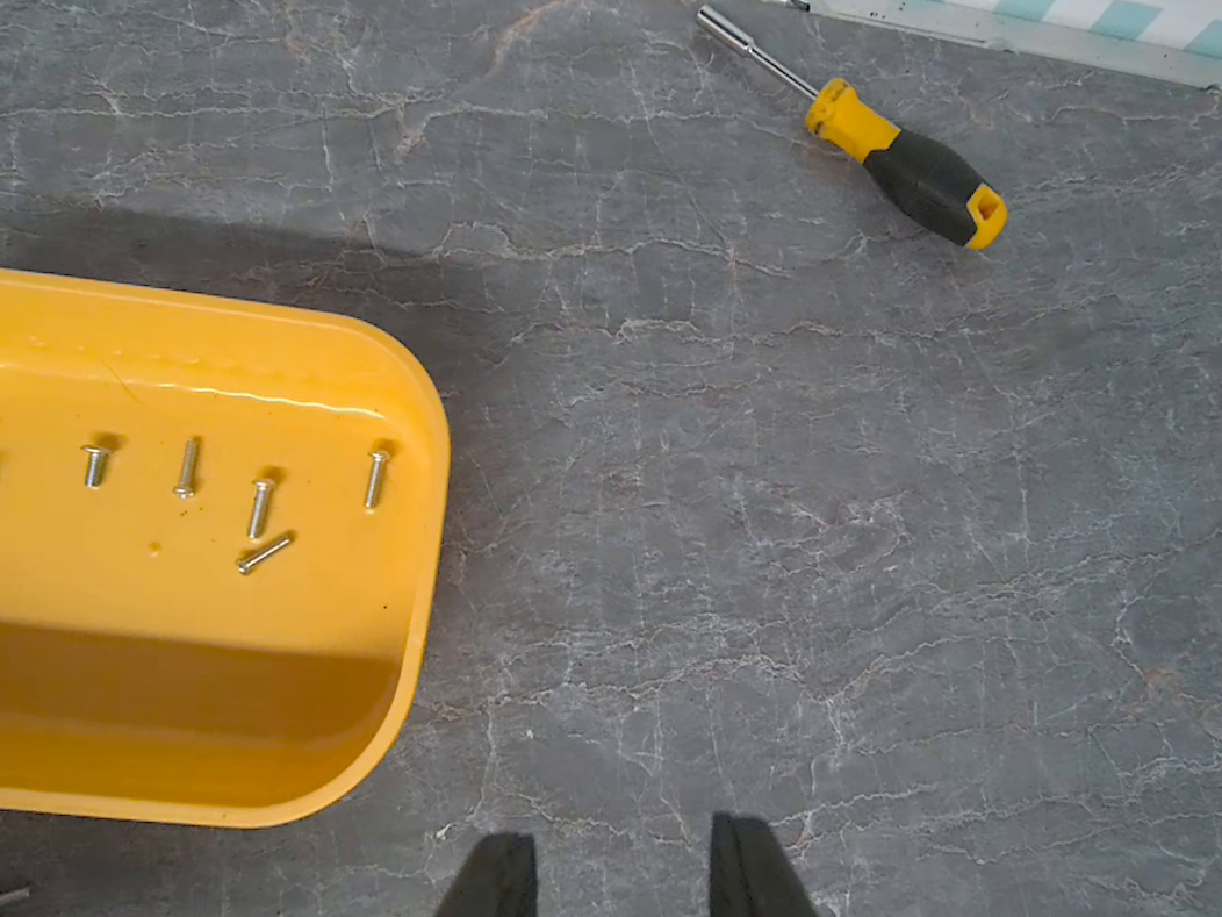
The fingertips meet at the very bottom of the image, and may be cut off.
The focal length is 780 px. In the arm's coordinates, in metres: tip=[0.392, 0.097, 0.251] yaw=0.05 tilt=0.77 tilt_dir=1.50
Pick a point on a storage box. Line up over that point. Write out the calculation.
Storage box: pixel (11, 779)
Where the gripper would land: (564, 759)
Gap right in the image ≈ -0.184 m
Gap up in the image ≈ -0.003 m
Image right, in the arm's axes = (cos(yaw), sin(yaw)) = (cos(0.05), sin(0.05)) = (0.999, 0.050)
Image up, in the arm's axes = (-sin(yaw), cos(yaw)) = (-0.050, 0.999)
Move = gap right * image right + gap up * image up = -0.184 * (0.999, 0.050) + (-0.003) * (-0.050, 0.999) = (-0.184, -0.012) m
New position = tip + move = (0.392, 0.097) + (-0.184, -0.012) = (0.208, 0.085) m
Distance to move = sqrt((-0.184)^2 + (-0.012)^2) = 0.184 m
Lined up before moving (within 0.02 m)? 0.184 >= 0.02, so no
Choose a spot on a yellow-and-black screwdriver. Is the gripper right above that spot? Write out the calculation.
Yellow-and-black screwdriver: pixel (899, 157)
Where the gripper would land: (564, 759)
Gap right in the image ≈ 0.157 m
Gap up in the image ≈ 0.262 m
Image right, in the arm's axes = (cos(yaw), sin(yaw)) = (cos(0.05), sin(0.05)) = (0.999, 0.050)
Image up, in the arm's axes = (-sin(yaw), cos(yaw)) = (-0.050, 0.999)
Move = gap right * image right + gap up * image up = 0.157 * (0.999, 0.050) + 0.262 * (-0.050, 0.999) = (0.144, 0.270) m
New position = tip + move = (0.392, 0.097) + (0.144, 0.270) = (0.536, 0.367) m
Distance to move = sqrt(0.144^2 + 0.270^2) = 0.306 m
Lined up (within 0.02 m)? 0.306 >= 0.02, so no
